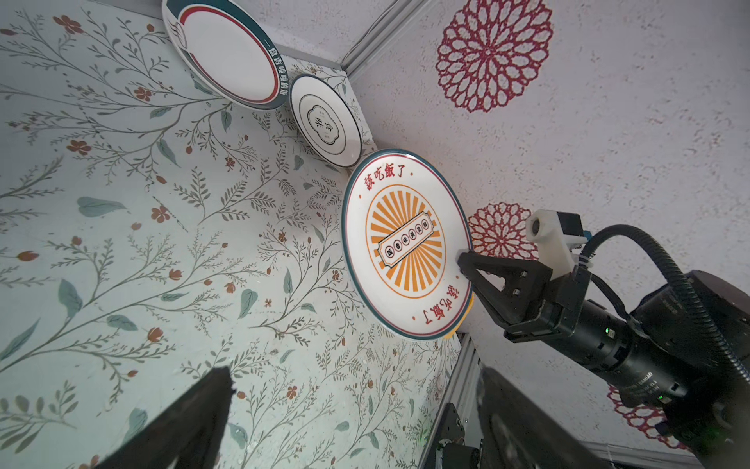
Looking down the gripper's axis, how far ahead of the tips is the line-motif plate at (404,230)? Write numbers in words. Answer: one hundred eighty-two millimetres
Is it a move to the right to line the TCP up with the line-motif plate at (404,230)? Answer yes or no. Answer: yes
